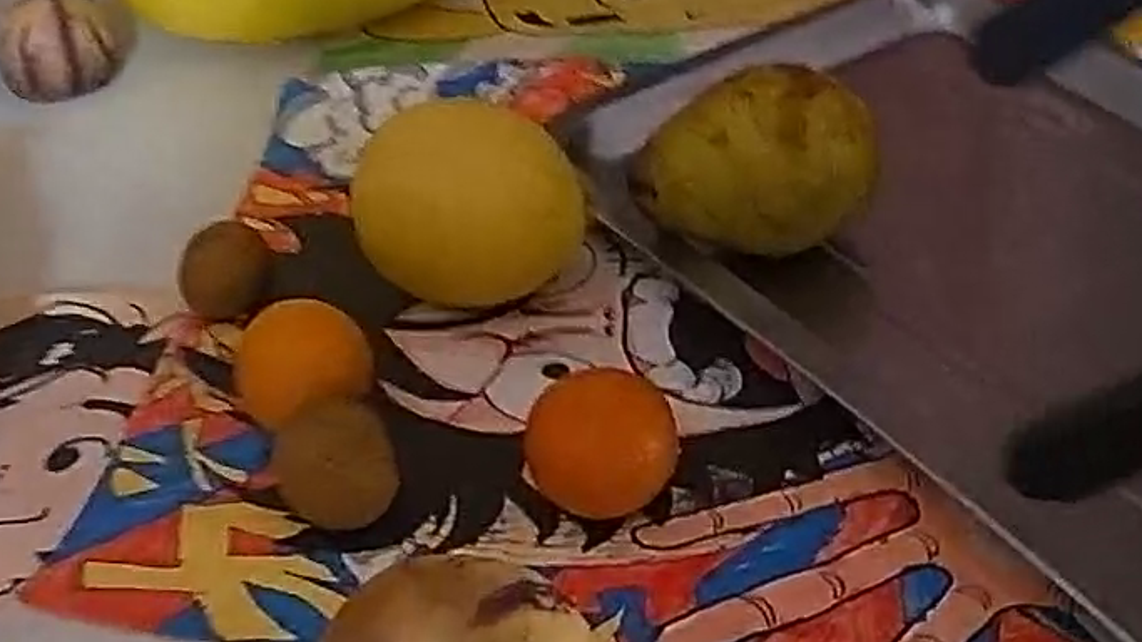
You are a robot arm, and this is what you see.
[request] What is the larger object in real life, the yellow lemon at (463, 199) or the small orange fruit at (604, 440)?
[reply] The yellow lemon
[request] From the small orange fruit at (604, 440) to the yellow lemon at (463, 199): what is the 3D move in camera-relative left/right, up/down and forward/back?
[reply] Left 1.0 inches / up 2.3 inches / forward 2.1 inches
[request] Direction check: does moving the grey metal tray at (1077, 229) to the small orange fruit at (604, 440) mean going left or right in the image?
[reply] Left
